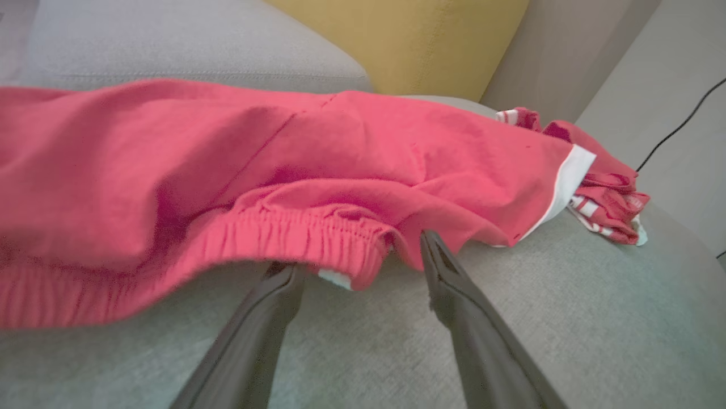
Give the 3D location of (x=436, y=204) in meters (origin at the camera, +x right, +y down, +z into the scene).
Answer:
(0.034, -0.006, 0.129)

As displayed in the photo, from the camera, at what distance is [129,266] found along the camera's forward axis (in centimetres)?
9.3

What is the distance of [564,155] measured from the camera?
187mm

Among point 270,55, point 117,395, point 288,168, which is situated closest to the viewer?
point 117,395

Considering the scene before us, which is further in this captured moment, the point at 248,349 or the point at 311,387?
the point at 311,387

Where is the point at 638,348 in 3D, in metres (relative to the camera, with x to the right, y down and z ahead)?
(0.176, 0.084, 0.168)

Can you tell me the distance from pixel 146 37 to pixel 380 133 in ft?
1.418

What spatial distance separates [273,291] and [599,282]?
0.794 ft

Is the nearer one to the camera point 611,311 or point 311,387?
point 311,387

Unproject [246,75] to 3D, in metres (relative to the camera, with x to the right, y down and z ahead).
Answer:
(-0.184, -0.222, 0.429)

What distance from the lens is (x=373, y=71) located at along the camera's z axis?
0.614 m

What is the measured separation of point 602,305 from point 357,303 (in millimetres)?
181

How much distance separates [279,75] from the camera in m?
0.465

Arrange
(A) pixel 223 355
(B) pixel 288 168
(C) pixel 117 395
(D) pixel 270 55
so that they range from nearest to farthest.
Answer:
1. (A) pixel 223 355
2. (C) pixel 117 395
3. (B) pixel 288 168
4. (D) pixel 270 55

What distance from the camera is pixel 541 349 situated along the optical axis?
14.5cm

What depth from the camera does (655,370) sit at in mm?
158

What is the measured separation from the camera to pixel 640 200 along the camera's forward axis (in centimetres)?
22.8

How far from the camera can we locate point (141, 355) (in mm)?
91

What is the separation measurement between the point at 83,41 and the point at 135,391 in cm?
47.6

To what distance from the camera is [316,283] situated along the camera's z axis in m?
0.128

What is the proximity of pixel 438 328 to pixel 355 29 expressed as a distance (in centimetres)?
68.1

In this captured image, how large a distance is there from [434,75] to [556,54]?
0.962 ft

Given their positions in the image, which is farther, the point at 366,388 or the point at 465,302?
the point at 366,388
